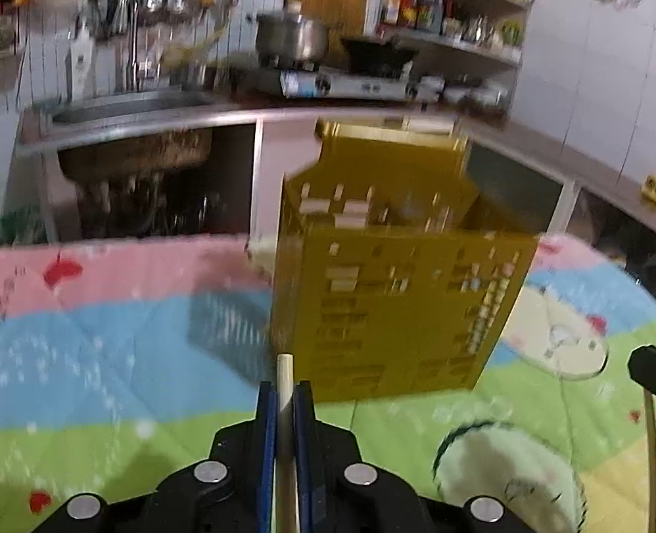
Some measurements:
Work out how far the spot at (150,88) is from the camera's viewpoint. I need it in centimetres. 123.1 cm
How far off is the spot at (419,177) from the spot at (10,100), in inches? 55.4 in
